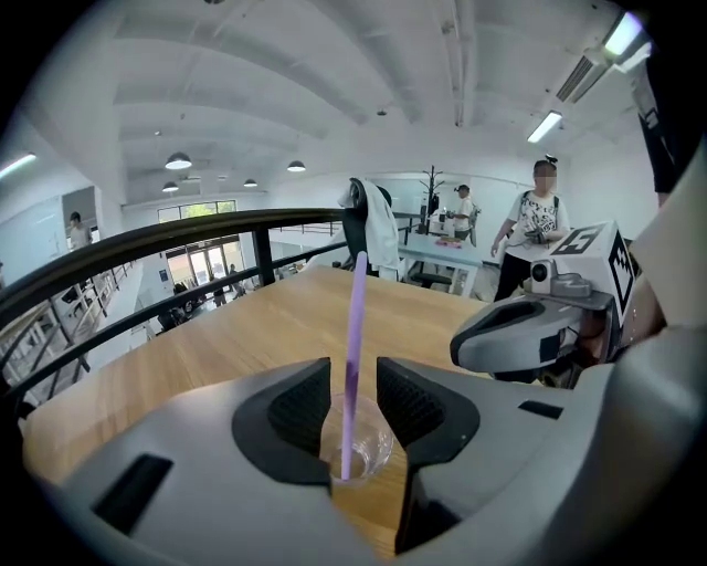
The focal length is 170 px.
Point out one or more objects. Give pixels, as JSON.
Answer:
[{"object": "clear cup", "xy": [367, 448]}]

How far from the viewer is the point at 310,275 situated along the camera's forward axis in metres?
0.663

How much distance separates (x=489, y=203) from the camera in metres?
3.786

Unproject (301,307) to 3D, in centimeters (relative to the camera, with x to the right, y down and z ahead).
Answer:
(-15.0, 7.6, 44.8)

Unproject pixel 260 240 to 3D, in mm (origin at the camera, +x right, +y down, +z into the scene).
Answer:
(-384, -163, 615)

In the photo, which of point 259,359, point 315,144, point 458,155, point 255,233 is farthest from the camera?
point 315,144

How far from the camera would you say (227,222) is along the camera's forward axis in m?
0.458

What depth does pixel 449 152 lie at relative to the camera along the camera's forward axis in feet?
11.931

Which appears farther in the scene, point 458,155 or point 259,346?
point 458,155

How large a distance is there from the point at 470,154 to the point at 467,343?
5758 mm

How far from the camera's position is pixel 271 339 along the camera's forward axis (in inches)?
12.89

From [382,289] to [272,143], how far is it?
6052mm

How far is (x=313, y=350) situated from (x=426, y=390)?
293 millimetres

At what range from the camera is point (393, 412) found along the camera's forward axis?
0.251ft

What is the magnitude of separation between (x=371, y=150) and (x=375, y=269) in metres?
5.400

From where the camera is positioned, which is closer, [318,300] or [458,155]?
[318,300]

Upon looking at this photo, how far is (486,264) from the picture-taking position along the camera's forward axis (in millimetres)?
4365

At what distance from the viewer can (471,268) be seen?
3.471 feet
